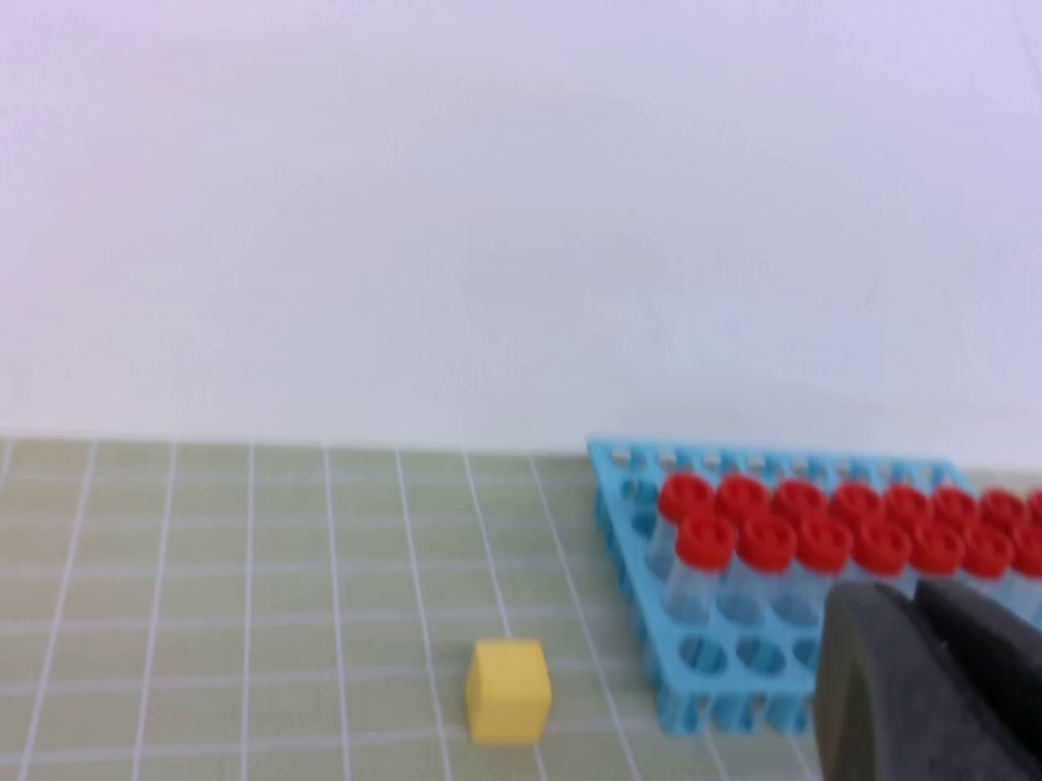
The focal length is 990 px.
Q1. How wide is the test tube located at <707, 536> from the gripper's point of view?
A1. Approximately 2.9 centimetres.

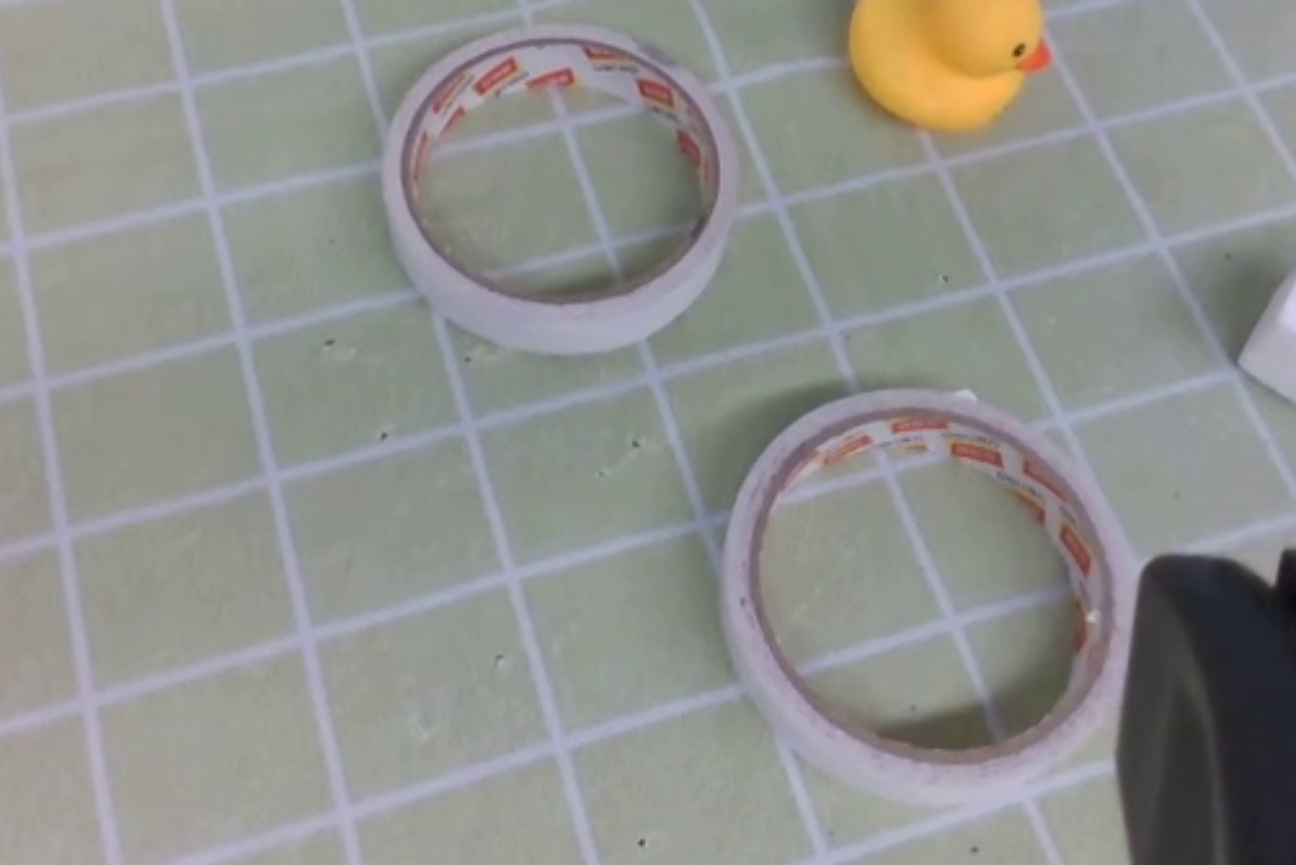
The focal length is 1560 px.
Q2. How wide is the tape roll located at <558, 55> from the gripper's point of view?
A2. Approximately 10.0 centimetres.

